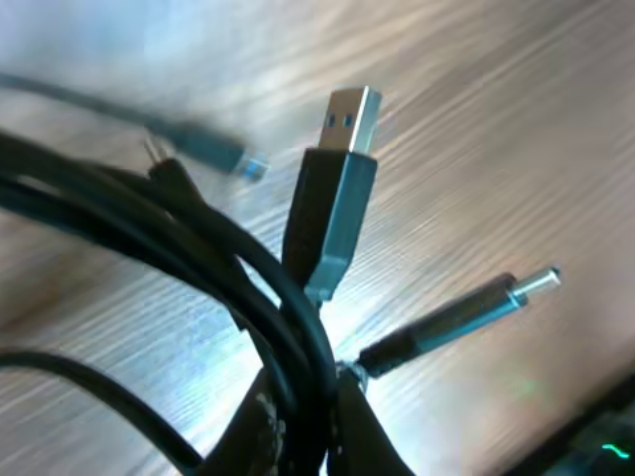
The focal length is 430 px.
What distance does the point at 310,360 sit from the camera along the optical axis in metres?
0.08

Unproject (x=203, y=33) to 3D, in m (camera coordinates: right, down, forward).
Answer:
(-0.047, -0.083, 0.174)

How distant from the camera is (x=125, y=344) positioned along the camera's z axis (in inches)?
7.84

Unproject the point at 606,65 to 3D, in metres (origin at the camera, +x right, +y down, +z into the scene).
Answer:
(0.175, -0.104, 0.258)

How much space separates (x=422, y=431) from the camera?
29.3 cm

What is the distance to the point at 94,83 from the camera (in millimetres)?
165

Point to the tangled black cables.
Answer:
(195, 232)

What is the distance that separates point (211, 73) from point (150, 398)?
0.16 m

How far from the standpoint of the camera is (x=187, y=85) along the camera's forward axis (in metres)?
0.18

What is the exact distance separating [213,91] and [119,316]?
10.9 cm

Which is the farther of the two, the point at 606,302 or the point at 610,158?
the point at 606,302

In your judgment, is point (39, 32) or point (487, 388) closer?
point (39, 32)

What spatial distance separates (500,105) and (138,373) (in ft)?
0.78

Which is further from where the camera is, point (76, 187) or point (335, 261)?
point (335, 261)

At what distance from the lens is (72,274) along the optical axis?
0.18 meters

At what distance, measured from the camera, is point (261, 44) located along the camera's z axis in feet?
0.60

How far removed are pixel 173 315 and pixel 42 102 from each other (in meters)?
0.10

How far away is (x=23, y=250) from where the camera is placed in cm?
17.2
